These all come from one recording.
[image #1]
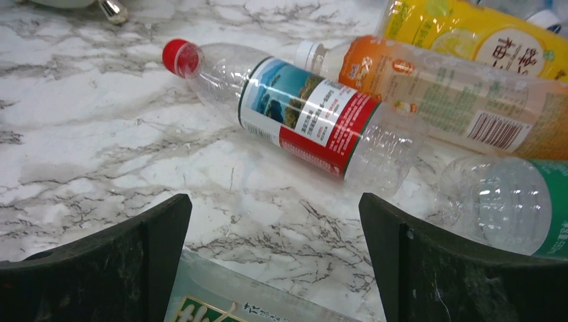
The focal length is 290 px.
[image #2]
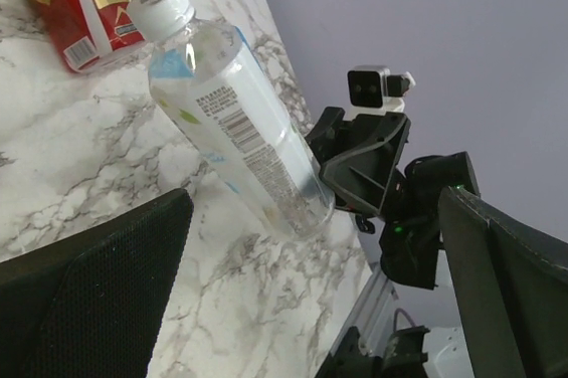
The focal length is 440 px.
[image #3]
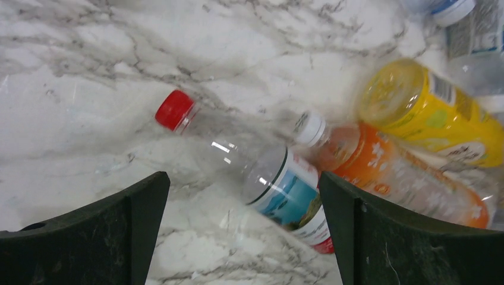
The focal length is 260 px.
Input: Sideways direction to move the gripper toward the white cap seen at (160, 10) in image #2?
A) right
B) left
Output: B)
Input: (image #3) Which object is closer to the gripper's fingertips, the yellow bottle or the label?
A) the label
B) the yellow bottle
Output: A)
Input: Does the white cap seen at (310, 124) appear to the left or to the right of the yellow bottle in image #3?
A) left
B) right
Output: A)
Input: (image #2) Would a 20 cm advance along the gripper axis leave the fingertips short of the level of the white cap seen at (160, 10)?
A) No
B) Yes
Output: A)
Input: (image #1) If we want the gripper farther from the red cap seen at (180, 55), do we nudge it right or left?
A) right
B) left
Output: A)
